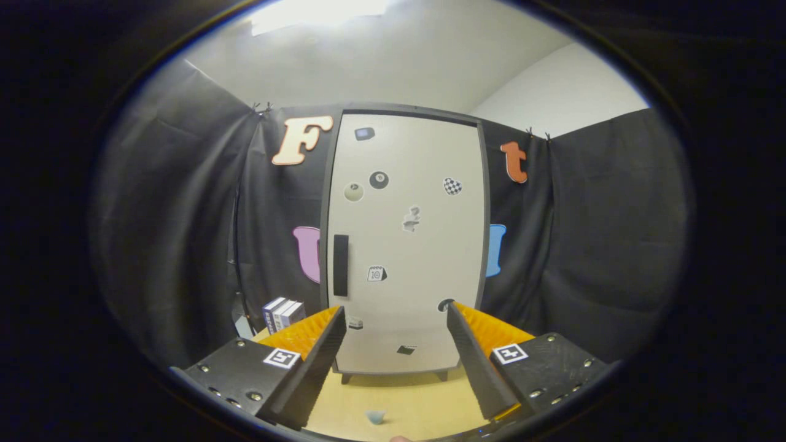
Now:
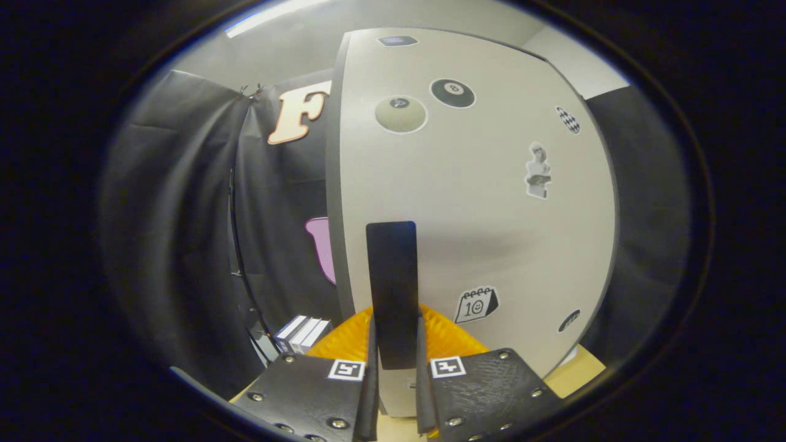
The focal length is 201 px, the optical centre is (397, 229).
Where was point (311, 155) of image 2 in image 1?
[303, 177]
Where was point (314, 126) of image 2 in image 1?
[309, 156]
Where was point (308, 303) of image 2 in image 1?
[285, 291]
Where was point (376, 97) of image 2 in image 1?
[346, 181]
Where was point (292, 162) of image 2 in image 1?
[288, 180]
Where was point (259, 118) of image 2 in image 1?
[265, 136]
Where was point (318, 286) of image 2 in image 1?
[296, 279]
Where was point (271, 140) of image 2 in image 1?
[275, 160]
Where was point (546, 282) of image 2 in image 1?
[414, 271]
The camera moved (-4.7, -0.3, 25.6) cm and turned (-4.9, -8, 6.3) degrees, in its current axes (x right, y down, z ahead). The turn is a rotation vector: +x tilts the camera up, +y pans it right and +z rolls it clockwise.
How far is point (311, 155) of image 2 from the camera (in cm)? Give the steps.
Match in image 1: (303, 177)
Lens distortion: too large to triangulate
Depth ≈ 59.0 cm
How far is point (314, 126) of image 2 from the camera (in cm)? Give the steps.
Match in image 1: (309, 156)
Lens distortion: too large to triangulate
Depth ≈ 57.9 cm
